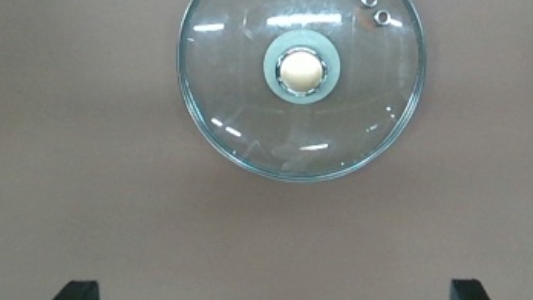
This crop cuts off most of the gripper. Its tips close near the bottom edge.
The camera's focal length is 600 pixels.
axial distance tip to the lid at column 300, row 54:
0.357 m
gripper line to the lid at column 300, row 54, vertical (wrist cam):
0.044 m up
